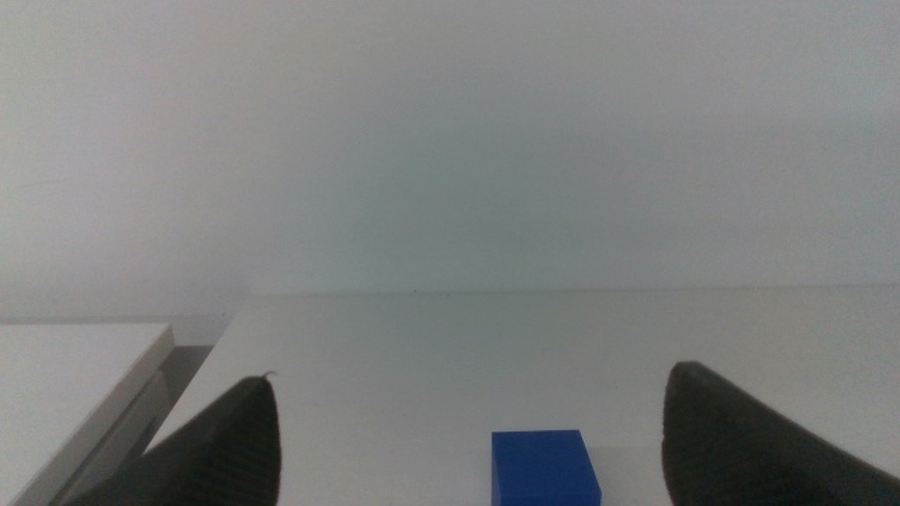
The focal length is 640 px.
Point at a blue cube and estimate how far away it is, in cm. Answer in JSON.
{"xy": [543, 465], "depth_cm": 33.8}
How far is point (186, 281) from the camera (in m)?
0.655
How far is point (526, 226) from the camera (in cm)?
62.9
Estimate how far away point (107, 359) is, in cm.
54.3
